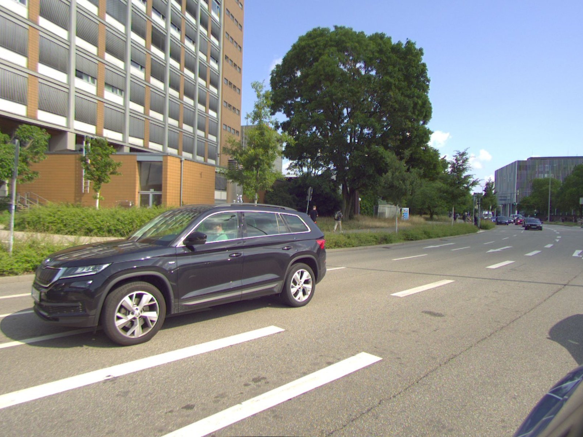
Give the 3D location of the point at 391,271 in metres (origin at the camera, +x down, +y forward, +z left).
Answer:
(1.41, 10.16, -2.72)

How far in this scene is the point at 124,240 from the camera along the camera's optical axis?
466cm

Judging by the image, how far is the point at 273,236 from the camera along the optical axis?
562 centimetres

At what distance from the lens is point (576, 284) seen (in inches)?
340

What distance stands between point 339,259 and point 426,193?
57.9 metres

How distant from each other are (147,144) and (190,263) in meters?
39.8

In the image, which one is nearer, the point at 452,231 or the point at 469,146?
the point at 452,231

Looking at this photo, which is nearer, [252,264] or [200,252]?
[200,252]

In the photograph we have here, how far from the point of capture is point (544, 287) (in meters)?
8.20

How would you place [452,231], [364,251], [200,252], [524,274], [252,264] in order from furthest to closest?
[452,231] > [364,251] > [524,274] > [252,264] > [200,252]

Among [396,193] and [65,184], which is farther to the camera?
[65,184]

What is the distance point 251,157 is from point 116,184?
56.0 ft

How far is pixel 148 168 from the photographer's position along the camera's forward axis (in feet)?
87.7

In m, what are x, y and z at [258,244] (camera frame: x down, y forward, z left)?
(0.38, 5.40, 0.51)

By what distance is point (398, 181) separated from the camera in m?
21.5

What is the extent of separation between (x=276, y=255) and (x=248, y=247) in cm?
55

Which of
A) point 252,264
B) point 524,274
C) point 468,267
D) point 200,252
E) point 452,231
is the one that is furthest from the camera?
point 452,231

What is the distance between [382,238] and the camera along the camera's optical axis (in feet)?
64.4

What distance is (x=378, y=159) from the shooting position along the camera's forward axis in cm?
3179

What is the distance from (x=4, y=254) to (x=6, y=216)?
17711mm

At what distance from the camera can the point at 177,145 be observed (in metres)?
46.2

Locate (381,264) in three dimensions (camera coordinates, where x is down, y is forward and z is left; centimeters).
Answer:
(140, 1157, -280)

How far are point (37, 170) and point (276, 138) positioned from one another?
23.0 metres
